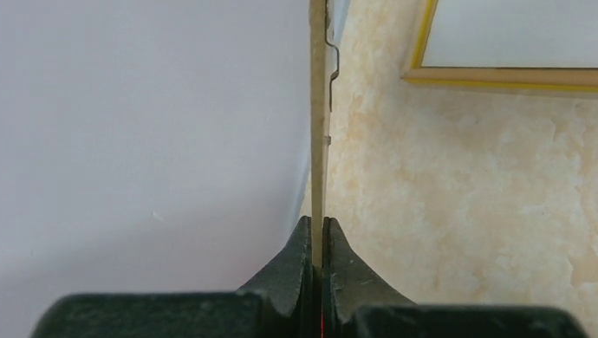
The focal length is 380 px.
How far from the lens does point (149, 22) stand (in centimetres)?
54.4

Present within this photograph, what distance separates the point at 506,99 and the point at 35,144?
0.591m

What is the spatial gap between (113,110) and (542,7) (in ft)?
1.846

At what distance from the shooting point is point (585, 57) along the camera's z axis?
0.372m

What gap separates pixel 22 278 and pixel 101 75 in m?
0.296

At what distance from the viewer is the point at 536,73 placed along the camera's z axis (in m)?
0.403

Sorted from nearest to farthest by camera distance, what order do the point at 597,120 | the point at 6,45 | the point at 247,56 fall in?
the point at 597,120, the point at 6,45, the point at 247,56

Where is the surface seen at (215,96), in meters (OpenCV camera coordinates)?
(-0.135, -0.117, 0.618)

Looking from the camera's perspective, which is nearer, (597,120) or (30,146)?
(597,120)

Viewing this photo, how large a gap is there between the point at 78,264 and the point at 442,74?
0.583 metres

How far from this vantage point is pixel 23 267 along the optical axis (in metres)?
0.518

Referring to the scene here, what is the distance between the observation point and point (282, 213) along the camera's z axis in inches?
29.02

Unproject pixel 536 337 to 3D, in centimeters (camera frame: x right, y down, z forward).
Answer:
(2.0, 1.4, 3.0)

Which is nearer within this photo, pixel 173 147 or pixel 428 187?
pixel 428 187

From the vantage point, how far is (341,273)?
91 millimetres

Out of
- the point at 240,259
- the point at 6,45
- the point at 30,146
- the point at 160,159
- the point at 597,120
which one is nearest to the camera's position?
the point at 597,120

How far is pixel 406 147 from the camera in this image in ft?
1.767

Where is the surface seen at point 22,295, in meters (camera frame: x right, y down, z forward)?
(-0.377, 0.173, 0.523)

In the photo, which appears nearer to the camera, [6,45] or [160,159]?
[6,45]

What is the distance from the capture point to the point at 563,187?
1.217 ft

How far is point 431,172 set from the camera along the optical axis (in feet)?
1.642

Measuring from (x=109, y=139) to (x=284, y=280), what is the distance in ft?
1.753

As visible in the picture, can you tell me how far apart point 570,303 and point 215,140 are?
1.734 ft
